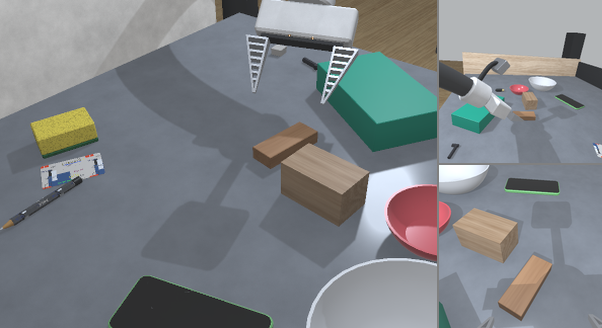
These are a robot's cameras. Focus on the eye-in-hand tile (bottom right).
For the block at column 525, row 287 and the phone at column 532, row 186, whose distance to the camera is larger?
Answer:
the phone
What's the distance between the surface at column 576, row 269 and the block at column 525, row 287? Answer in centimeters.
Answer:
9.9 cm
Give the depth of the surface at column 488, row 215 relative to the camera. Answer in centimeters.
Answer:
27.1 cm
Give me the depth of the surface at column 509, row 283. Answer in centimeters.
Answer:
23.8 cm
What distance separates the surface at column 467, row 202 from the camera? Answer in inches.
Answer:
15.2 in
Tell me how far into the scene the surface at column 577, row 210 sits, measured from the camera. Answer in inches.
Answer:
14.3 in
